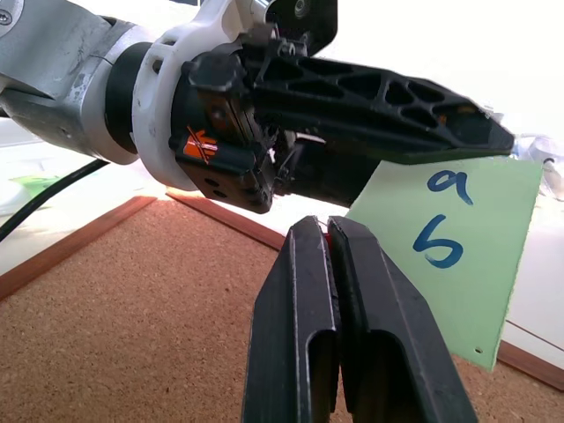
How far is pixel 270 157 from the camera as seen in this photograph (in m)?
0.127

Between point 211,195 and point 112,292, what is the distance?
0.485 feet

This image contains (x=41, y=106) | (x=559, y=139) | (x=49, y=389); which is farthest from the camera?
(x=559, y=139)

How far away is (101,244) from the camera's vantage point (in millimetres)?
270

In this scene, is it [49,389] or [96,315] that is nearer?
[49,389]

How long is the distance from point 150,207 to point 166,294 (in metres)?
0.102

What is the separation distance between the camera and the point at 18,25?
12.1cm

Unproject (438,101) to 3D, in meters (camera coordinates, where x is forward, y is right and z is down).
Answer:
(0.103, 0.048, -0.033)

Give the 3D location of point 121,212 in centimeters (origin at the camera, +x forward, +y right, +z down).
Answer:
(29.7, -13.5, 0.2)

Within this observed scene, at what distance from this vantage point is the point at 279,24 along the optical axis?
0.473 feet

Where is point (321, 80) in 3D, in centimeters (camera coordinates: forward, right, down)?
(10.3, 1.3, -3.9)

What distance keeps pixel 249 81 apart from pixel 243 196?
0.040 meters

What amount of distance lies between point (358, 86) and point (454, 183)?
0.048m

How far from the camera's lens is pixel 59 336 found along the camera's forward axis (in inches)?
8.18

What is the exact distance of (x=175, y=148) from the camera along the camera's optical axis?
0.121m

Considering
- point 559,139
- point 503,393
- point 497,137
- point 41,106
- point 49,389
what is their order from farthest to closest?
point 559,139 > point 503,393 > point 49,389 > point 41,106 > point 497,137

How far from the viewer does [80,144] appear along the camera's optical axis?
138 millimetres

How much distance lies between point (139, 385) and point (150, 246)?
112mm

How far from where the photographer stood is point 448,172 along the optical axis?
121 millimetres

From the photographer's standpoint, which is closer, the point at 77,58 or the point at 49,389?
the point at 77,58

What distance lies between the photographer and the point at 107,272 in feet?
0.819

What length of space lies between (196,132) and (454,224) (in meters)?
0.090

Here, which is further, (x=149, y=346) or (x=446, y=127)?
(x=149, y=346)
